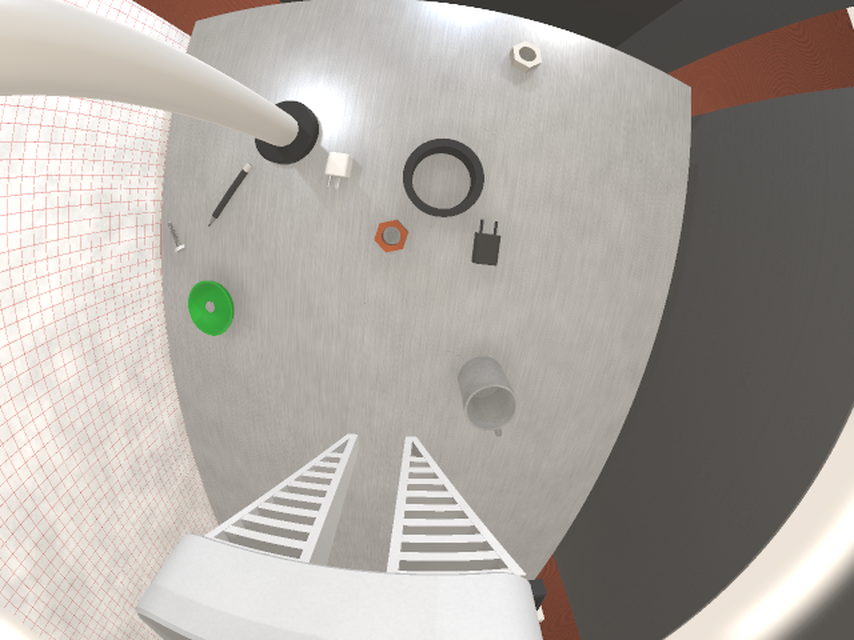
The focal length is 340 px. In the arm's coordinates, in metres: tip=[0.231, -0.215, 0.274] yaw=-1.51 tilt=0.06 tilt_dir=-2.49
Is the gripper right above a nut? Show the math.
Nut: at (382, 240)
Spot straight below the gripper: (409, 284)
Offset right in the image ≈ -0.032 m
Offset up in the image ≈ 0.062 m
Image right, in the arm's axes = (cos(yaw), sin(yaw)) = (cos(-1.51), sin(-1.51)) = (0.061, -0.998)
Image up, in the arm's axes = (-sin(yaw), cos(yaw)) = (0.998, 0.061)
Move = offset right × image right + offset up × image up = -0.032 × (0.061, -0.998) + 0.062 × (0.998, 0.061) = (0.060, 0.036) m
Goal = tip + move = (0.231, -0.215) + (0.060, 0.036) = (0.291, -0.179) m
Length of the move = √(0.060² + 0.036²) = 0.070 m
Lined up (within 0.02 m)? 0.070 ≥ 0.02, so no
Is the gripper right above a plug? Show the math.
Plug: at (486, 247)
Spot straight below the gripper: (409, 284)
Offset right in the image ≈ 0.100 m
Offset up in the image ≈ 0.054 m
Image right, in the arm's axes = (cos(yaw), sin(yaw)) = (cos(-1.51), sin(-1.51)) = (0.061, -0.998)
Image up, in the arm's axes = (-sin(yaw), cos(yaw)) = (0.998, 0.061)
Move = offset right × image right + offset up × image up = 0.100 × (0.061, -0.998) + 0.054 × (0.998, 0.061) = (0.060, -0.097) m
Goal = tip + move = (0.231, -0.215) + (0.060, -0.097) = (0.291, -0.312) m
Length of the move = √(0.060² + (-0.097)²) = 0.114 m
Lined up (within 0.02 m)? 0.114 ≥ 0.02, so no
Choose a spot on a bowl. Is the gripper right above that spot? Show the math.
Bowl: at (220, 311)
Spot straight below the gripper: (409, 284)
Offset right in the image ≈ -0.297 m
Offset up in the image ≈ -0.034 m
Image right, in the arm's axes = (cos(yaw), sin(yaw)) = (cos(-1.51), sin(-1.51)) = (0.061, -0.998)
Image up, in the arm's axes = (-sin(yaw), cos(yaw)) = (0.998, 0.061)
Move = offset right × image right + offset up × image up = -0.297 × (0.061, -0.998) + (-0.034) × (0.998, 0.061) = (-0.052, 0.294) m
Goal = tip + move = (0.231, -0.215) + (-0.052, 0.294) = (0.179, 0.079) m
Length of the move = √((-0.052)² + 0.294²) = 0.299 m
Lined up (within 0.02 m)? 0.299 ≥ 0.02, so no
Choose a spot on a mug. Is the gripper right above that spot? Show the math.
Mug: at (487, 402)
Spot straight below the gripper: (409, 284)
Offset right in the image ≈ 0.116 m
Offset up in the image ≈ -0.173 m
Image right, in the arm's axes = (cos(yaw), sin(yaw)) = (cos(-1.51), sin(-1.51)) = (0.061, -0.998)
Image up, in the arm's axes = (-sin(yaw), cos(yaw)) = (0.998, 0.061)
Move = offset right × image right + offset up × image up = 0.116 × (0.061, -0.998) + (-0.173) × (0.998, 0.061) = (-0.166, -0.126) m
Goal = tip + move = (0.231, -0.215) + (-0.166, -0.126) = (0.065, -0.341) m
Length of the move = √((-0.166)² + (-0.126)²) = 0.208 m
Lined up (within 0.02 m)? 0.208 ≥ 0.02, so no
